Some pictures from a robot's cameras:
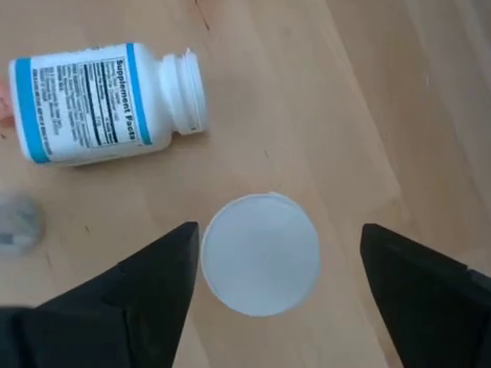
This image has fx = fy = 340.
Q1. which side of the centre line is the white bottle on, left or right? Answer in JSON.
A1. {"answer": "left"}

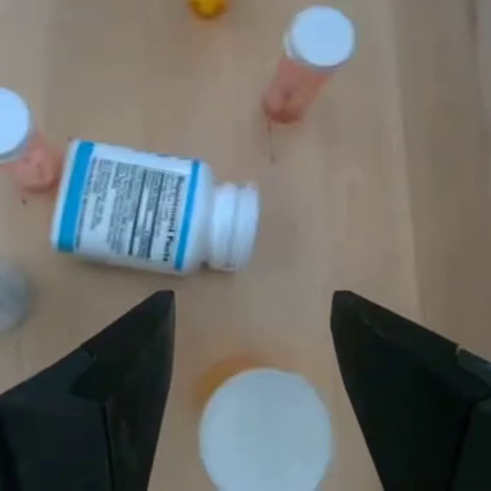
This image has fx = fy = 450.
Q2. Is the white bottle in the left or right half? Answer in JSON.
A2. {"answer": "left"}

